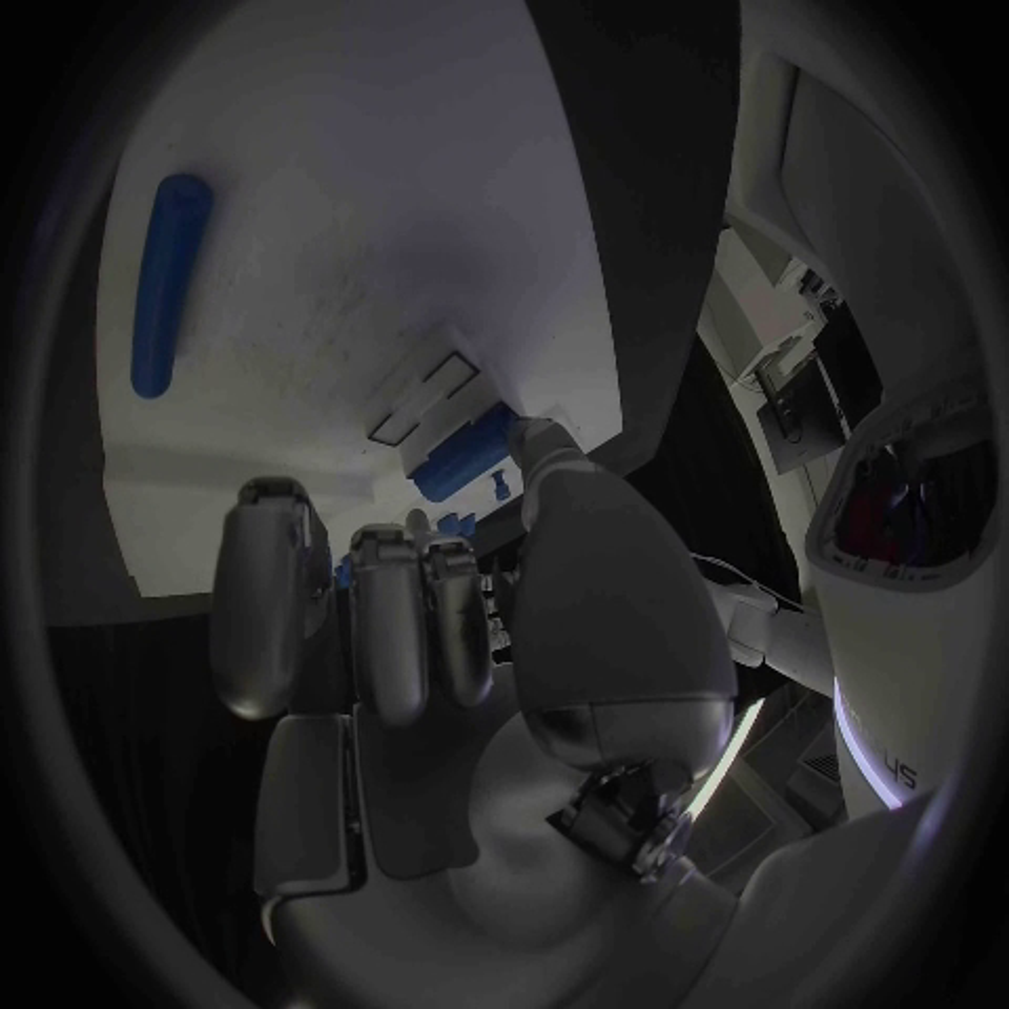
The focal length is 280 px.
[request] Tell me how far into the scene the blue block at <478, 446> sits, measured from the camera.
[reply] around 14 cm
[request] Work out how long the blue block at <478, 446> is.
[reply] around 6 cm
